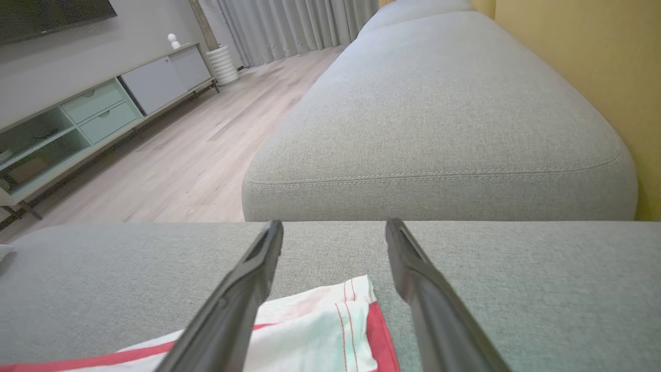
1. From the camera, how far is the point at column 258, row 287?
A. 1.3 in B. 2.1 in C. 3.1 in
C.
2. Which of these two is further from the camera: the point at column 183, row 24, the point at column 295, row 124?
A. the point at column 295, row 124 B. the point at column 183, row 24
B.
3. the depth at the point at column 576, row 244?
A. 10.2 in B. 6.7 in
B.
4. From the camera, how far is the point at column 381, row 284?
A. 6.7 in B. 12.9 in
A.
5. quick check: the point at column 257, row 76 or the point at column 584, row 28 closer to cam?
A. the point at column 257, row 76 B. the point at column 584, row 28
B.
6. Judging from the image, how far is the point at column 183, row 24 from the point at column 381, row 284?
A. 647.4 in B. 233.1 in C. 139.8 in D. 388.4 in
C.
